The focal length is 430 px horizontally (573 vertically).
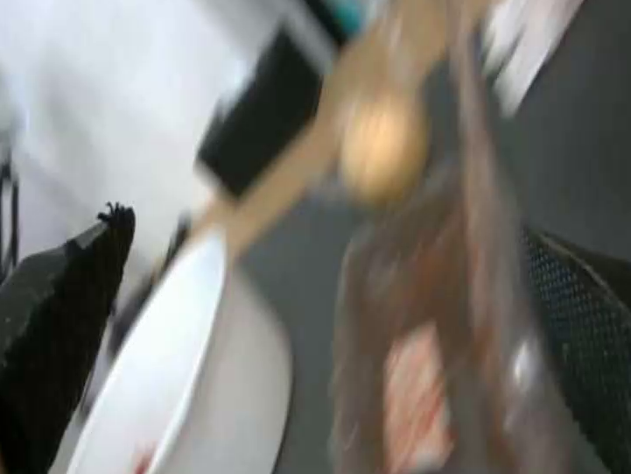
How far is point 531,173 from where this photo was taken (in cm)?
28.1

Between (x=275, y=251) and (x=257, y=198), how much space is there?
0.180 m

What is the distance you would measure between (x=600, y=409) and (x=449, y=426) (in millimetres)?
156

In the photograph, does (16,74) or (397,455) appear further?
(16,74)

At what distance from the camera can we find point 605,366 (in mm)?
87

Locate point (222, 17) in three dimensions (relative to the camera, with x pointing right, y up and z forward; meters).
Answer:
(-0.167, 0.295, 0.739)

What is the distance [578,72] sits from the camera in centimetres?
29.4

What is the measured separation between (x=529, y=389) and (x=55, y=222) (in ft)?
3.344

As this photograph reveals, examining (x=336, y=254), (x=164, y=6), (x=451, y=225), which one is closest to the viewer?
(x=451, y=225)

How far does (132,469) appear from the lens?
1.308 feet

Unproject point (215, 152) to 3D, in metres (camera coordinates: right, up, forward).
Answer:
(-0.162, 0.102, 0.673)

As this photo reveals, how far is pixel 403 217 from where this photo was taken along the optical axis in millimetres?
353

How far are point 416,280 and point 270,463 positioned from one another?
0.467 feet

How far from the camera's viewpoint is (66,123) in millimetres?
839

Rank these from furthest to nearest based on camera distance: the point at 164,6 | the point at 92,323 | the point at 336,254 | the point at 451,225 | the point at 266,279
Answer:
the point at 164,6 → the point at 266,279 → the point at 336,254 → the point at 451,225 → the point at 92,323

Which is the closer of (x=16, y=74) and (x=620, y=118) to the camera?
(x=620, y=118)

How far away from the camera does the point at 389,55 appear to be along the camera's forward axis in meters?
0.572

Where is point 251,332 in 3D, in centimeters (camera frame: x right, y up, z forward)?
(-4.9, -5.4, 32.3)

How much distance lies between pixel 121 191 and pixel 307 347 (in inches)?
27.51

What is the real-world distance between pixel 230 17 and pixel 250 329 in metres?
0.571

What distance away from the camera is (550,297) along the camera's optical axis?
0.338 feet

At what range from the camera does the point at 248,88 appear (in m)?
0.661

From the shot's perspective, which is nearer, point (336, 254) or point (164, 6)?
point (336, 254)
